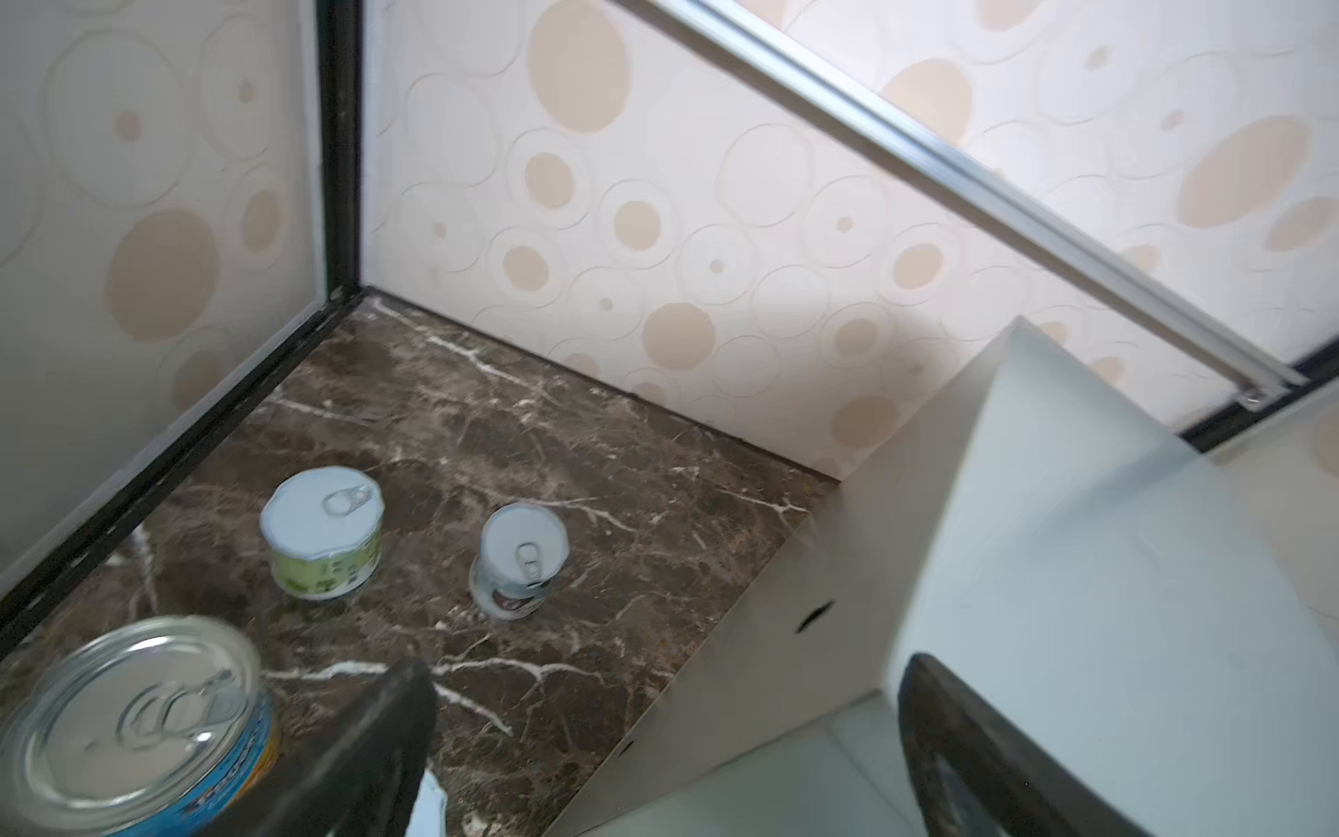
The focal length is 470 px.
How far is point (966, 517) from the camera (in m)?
0.170
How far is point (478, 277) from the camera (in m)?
0.628
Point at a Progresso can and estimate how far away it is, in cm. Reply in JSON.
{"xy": [141, 736], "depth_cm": 21.5}
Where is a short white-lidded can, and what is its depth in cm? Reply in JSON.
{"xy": [323, 513], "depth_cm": 35.3}
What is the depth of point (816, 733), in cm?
11.9
